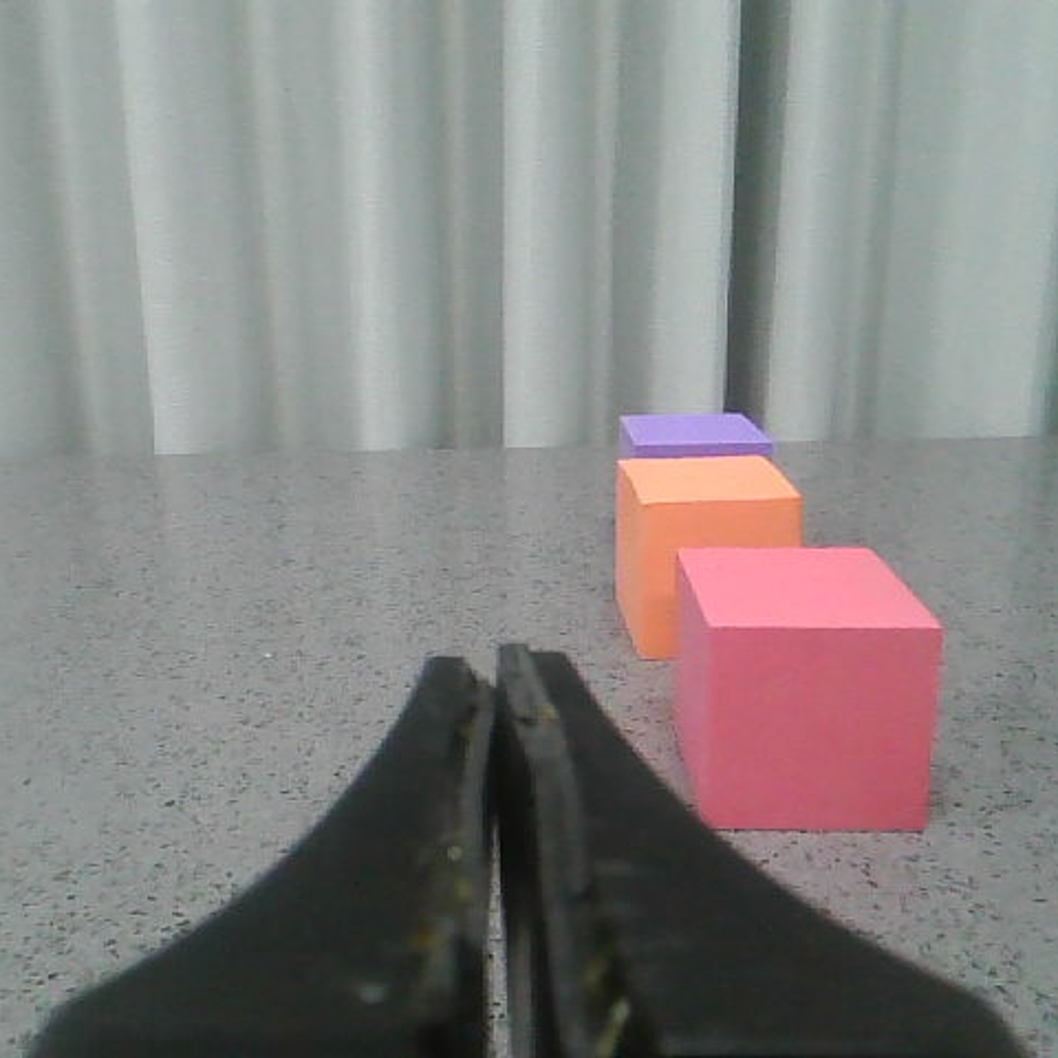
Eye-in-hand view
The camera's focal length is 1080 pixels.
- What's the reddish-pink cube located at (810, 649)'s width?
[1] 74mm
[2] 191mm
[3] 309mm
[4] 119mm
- [1]
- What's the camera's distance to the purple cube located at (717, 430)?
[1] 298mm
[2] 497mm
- [2]
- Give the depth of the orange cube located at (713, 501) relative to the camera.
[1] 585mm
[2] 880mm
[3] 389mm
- [3]
